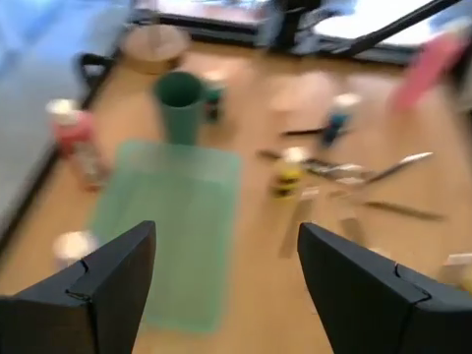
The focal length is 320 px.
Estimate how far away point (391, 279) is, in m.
0.066
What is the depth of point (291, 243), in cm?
46.9
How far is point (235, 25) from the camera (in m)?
0.764
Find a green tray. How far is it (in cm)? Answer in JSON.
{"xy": [172, 187], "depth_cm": 52.2}
